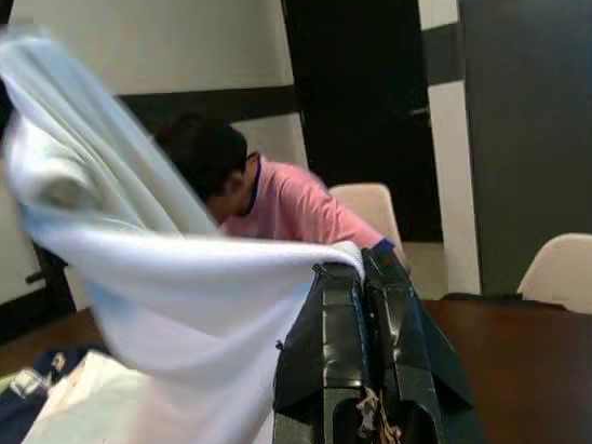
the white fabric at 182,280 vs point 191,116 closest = white fabric at 182,280
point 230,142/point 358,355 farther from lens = point 230,142
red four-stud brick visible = False
